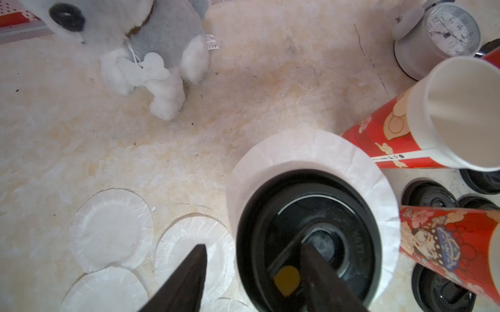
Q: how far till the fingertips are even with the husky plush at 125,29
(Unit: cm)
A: 13.2 cm
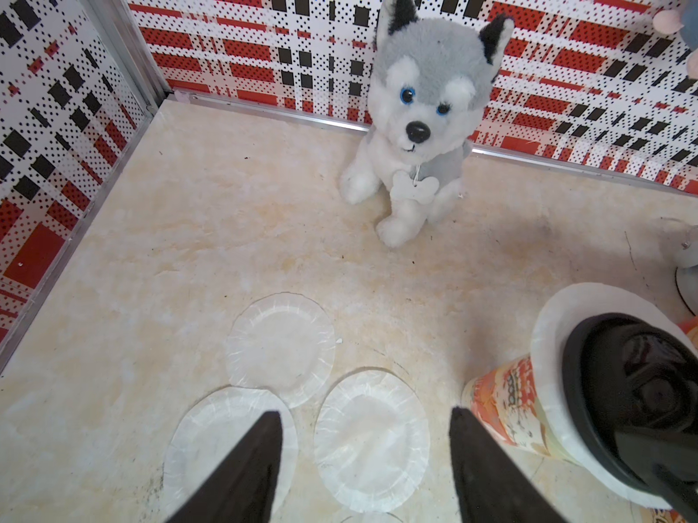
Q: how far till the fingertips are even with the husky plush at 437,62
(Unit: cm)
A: 22.5 cm
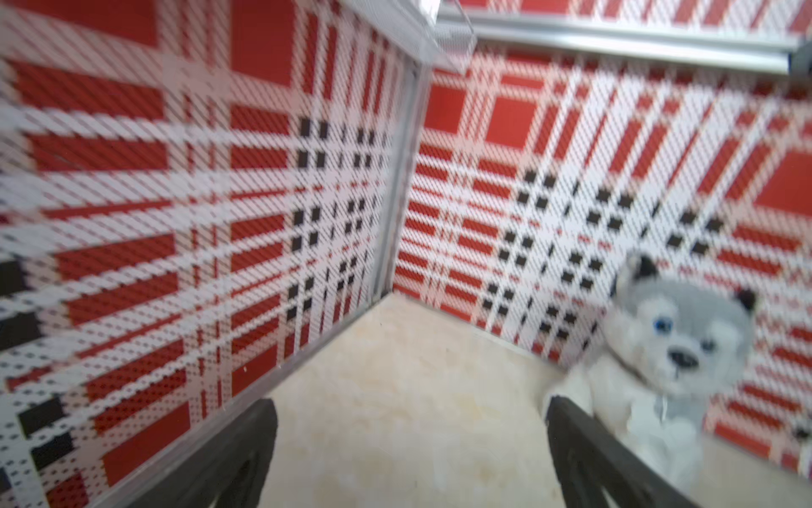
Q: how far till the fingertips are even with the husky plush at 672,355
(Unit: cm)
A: 13.1 cm
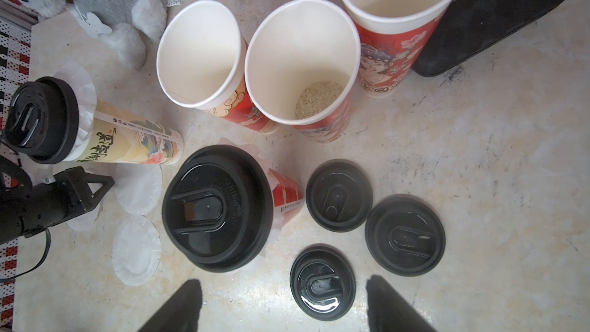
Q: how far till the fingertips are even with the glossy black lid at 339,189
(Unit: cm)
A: 19.3 cm
